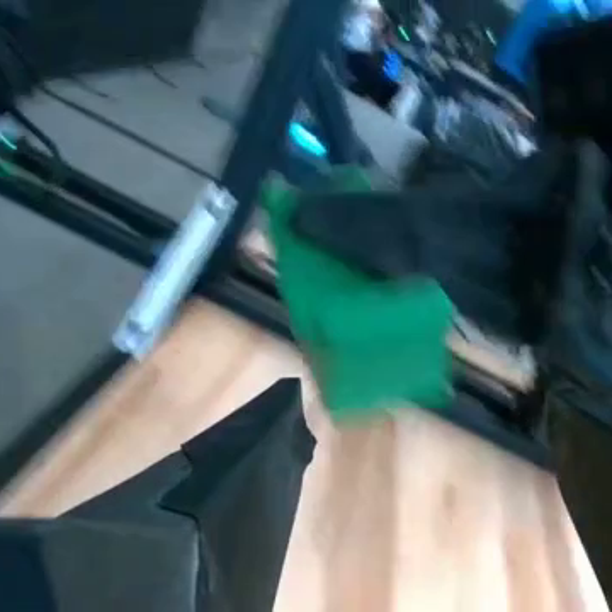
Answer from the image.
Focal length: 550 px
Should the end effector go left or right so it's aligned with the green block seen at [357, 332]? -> left
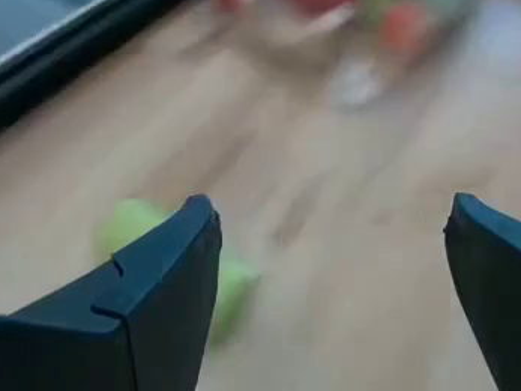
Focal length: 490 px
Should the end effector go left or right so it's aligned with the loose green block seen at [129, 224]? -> left
